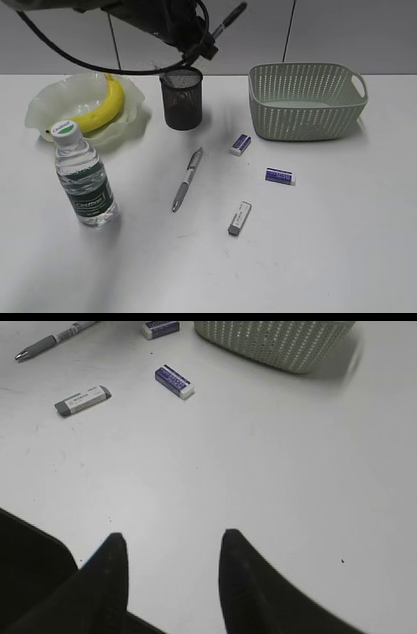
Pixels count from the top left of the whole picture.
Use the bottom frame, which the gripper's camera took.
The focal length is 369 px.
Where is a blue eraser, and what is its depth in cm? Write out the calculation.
Position in the image: (174, 381)
Opposite edges: (157, 369), (192, 395)
Apparent size = √((192 − 157)² + (395 − 369)²) = 44 px
Physical size ≈ 5.2 cm
Distance from the camera = focal length × physical size / apparent size = 369 × 5.2 / 44 = 43.6 cm
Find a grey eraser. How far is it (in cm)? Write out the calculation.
Position in the image: (81, 400)
Opposite edges: (57, 412), (106, 389)
Apparent size = √((106 − 57)² + (412 − 389)²) = 54 px
Physical size ≈ 6.0 cm
Distance from the camera = focal length × physical size / apparent size = 369 × 6.0 / 54 = 41.0 cm
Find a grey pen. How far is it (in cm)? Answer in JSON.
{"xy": [58, 338], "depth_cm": 46.6}
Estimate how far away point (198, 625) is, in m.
0.31
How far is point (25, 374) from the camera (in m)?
0.44
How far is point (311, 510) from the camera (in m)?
0.37
